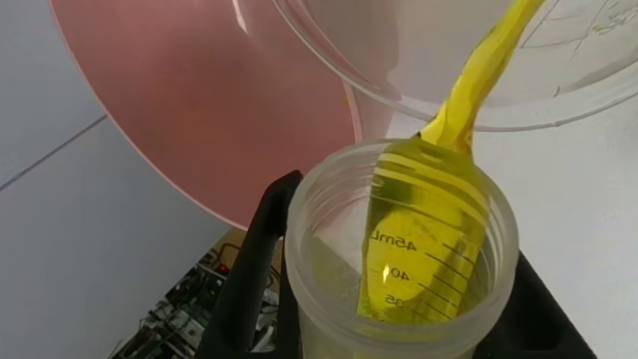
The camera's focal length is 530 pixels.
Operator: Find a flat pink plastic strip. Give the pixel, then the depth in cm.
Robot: There isn't a flat pink plastic strip in this view.
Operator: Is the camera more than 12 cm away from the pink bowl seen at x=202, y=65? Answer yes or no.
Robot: Yes
